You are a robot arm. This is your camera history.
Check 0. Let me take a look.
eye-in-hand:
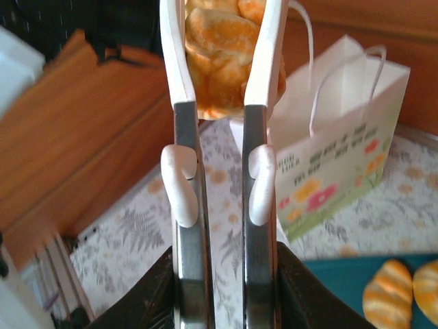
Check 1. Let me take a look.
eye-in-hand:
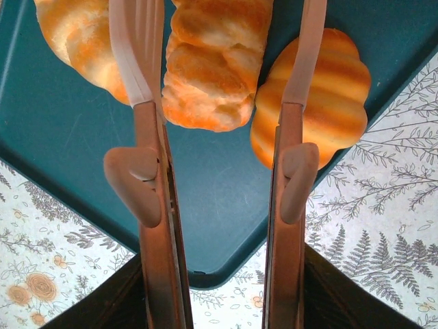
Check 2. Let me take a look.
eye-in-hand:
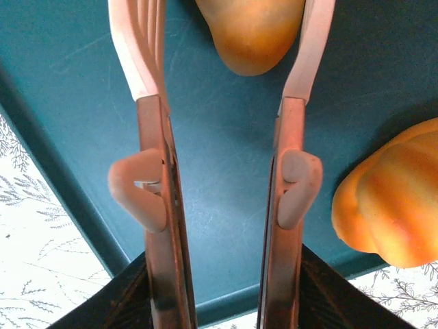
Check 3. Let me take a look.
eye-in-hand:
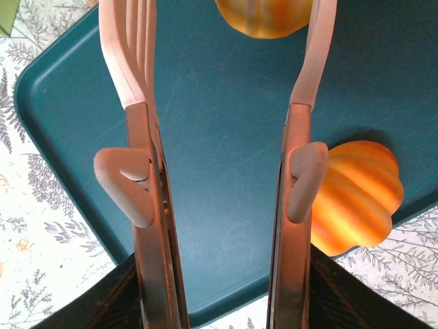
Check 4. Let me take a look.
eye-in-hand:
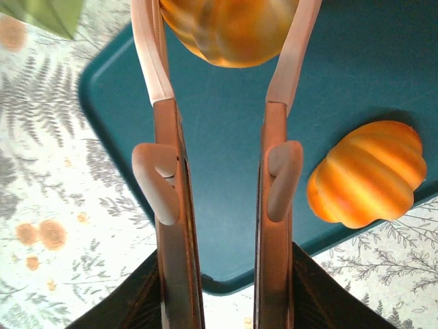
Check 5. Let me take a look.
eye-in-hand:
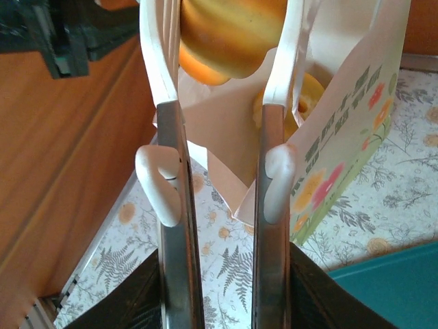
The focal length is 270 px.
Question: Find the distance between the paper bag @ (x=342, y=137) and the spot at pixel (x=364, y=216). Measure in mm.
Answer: approximately 165 millimetres

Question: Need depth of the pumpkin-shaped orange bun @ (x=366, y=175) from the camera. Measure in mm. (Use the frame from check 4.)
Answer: approximately 180 millimetres

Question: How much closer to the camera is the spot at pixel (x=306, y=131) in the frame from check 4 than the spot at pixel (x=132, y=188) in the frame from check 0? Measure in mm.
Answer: 522 millimetres

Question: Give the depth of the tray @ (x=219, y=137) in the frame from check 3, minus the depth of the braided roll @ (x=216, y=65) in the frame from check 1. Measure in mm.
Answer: 69 millimetres

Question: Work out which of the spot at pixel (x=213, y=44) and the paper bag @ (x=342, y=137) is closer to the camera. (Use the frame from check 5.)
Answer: the spot at pixel (x=213, y=44)

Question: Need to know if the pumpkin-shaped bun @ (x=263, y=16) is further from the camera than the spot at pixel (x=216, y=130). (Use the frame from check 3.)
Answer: no

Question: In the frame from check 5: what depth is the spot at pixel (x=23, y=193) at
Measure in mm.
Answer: approximately 487 millimetres

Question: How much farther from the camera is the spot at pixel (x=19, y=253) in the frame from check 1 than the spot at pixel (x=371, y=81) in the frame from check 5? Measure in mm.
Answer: 69 millimetres

